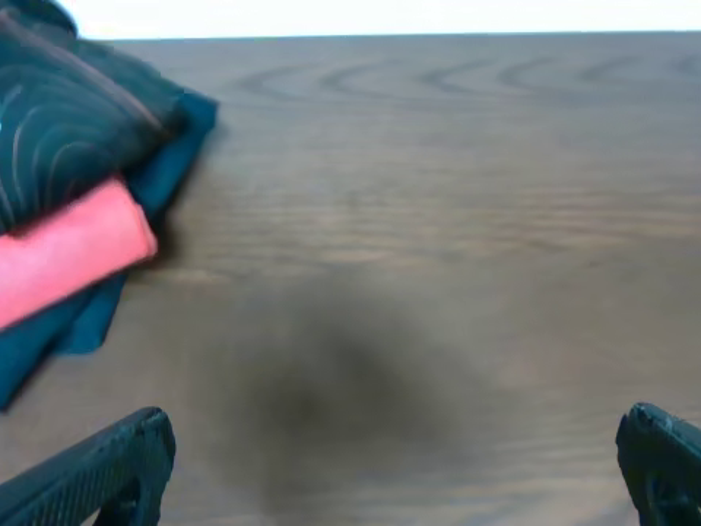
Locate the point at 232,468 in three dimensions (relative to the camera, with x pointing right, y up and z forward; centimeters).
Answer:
(-6.9, -12.2, 28.9)

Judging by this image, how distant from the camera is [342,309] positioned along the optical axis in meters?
0.352

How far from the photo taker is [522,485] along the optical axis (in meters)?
0.277

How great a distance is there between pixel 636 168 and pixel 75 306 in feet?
1.596

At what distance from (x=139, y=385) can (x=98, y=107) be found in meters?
0.174

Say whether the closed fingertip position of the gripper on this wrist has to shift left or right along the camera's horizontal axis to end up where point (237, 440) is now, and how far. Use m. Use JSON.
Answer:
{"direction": "left", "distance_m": 0.077}

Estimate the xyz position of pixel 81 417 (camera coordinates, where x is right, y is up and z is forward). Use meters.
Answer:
(-0.166, -0.096, 0.310)

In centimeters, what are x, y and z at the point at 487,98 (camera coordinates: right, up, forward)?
(14.9, 17.8, 50.2)

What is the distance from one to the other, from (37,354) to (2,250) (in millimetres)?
75

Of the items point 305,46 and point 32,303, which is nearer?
point 32,303

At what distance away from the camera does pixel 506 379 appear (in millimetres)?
317

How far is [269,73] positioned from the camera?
0.525m

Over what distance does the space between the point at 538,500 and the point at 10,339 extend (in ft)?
1.065

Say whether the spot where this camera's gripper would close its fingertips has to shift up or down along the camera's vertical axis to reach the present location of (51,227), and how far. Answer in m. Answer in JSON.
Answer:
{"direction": "up", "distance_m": 0.054}

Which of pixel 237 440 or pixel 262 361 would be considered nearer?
pixel 237 440

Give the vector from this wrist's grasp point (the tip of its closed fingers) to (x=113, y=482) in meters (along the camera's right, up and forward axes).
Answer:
(-0.047, -0.002, -0.014)

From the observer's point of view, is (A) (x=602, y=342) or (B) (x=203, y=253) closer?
(A) (x=602, y=342)

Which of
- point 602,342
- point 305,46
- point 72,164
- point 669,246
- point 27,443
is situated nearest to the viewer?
point 72,164

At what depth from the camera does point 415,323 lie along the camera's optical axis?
0.343 m

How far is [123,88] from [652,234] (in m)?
0.424

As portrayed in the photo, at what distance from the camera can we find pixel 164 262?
1.244ft

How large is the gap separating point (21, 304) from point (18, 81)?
0.396 ft

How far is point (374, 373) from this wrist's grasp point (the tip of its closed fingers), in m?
0.231

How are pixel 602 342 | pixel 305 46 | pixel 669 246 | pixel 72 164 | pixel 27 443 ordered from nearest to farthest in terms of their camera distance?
1. pixel 72 164
2. pixel 27 443
3. pixel 602 342
4. pixel 669 246
5. pixel 305 46

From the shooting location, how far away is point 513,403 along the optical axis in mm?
307

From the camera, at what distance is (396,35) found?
1.886 ft

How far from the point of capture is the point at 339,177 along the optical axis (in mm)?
431
